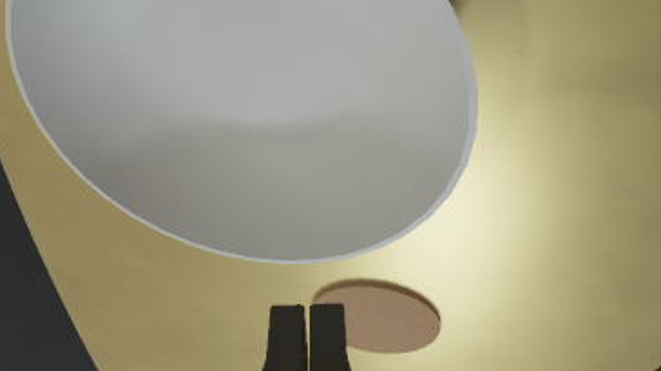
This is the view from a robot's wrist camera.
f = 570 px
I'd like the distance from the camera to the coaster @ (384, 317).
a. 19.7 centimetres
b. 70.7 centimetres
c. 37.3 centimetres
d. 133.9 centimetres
c
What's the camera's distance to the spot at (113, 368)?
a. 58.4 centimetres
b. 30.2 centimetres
a
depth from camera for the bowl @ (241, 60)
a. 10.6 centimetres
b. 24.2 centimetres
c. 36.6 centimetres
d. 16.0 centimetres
b
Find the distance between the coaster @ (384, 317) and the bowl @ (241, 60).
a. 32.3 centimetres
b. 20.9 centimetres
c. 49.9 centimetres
b
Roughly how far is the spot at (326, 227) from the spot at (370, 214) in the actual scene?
2.4 centimetres
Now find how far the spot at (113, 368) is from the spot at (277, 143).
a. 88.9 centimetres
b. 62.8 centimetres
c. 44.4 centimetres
c
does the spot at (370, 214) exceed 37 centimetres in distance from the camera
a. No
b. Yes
a
